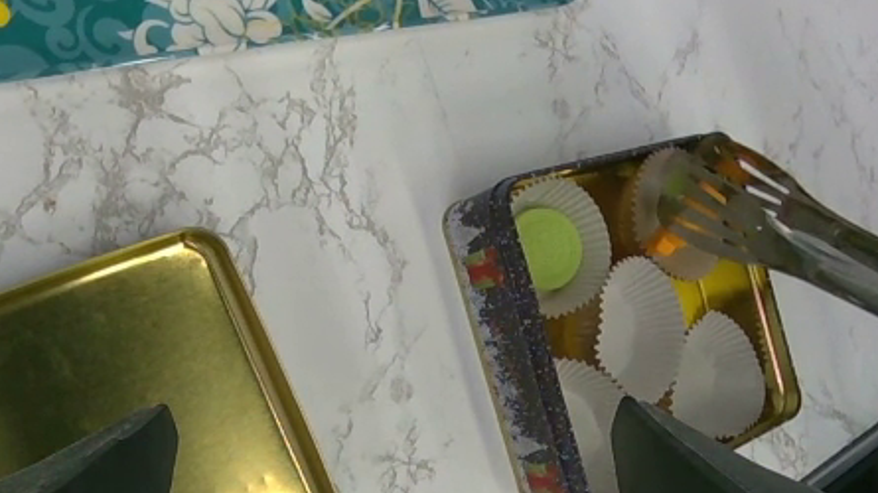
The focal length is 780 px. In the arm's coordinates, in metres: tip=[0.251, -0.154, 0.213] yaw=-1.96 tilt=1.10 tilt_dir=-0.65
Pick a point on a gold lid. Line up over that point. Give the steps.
Gold lid: at (10, 419)
Where the gripper would land: (179, 433)
Error right in the picture ≈ -0.065 m
Error up in the picture ≈ 0.005 m
Picture right, in the arm's axes = (cos(yaw), sin(yaw)) = (cos(-1.96), sin(-1.96)) = (-0.379, -0.925)
Picture up, in the arm's axes = (-sin(yaw), cos(yaw)) = (0.925, -0.379)
Move = error right × picture right + error up × picture up = -0.065 × (-0.379, -0.925) + 0.005 × (0.925, -0.379) = (0.029, 0.058) m
Target = tip + move = (0.251, -0.154) + (0.029, 0.058) = (0.280, -0.096) m
Distance to move = √(0.029² + 0.058²) = 0.065 m
Lined up to begin with (within 0.02 m)? 0.065 ≥ 0.02, so no
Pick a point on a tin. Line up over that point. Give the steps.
Tin: at (517, 379)
Where the gripper would land: (179, 433)
Error right in the picture ≈ 0.159 m
Error up in the picture ≈ 0.026 m
Picture right, in the arm's axes = (cos(yaw), sin(yaw)) = (cos(-1.96), sin(-1.96)) = (-0.379, -0.925)
Picture up, in the arm's axes = (-sin(yaw), cos(yaw)) = (0.925, -0.379)
Move = error right × picture right + error up × picture up = 0.159 × (-0.379, -0.925) + 0.026 × (0.925, -0.379) = (-0.036, -0.157) m
Target = tip + move = (0.251, -0.154) + (-0.036, -0.157) = (0.215, -0.311) m
Distance to move = √((-0.036)² + (-0.157)²) = 0.161 m
Lined up to begin with (within 0.02 m)? 0.161 ≥ 0.02, so no
